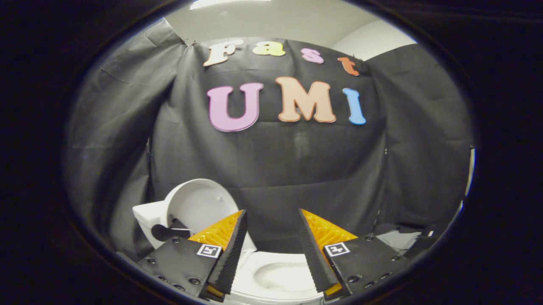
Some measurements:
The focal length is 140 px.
Relative to the camera, the spot at x=312, y=147 sits at a depth of 705mm.
From the spot at x=358, y=183 to the spot at x=320, y=98 it is 646mm.
Taking depth into account, the spot at x=311, y=210 and the spot at x=312, y=147 are 398mm apart.
In camera coordinates, the spot at x=358, y=183 has a depth of 766mm.
